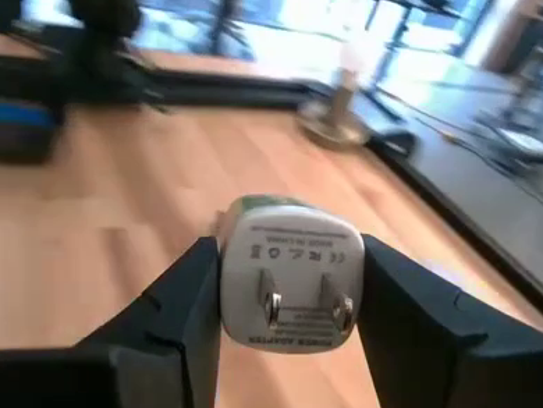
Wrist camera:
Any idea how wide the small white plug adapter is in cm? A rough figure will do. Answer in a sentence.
The estimated width of the small white plug adapter is 3 centimetres.
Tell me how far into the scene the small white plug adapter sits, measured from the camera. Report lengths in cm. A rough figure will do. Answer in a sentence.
From the lens, the small white plug adapter is about 9 centimetres away.
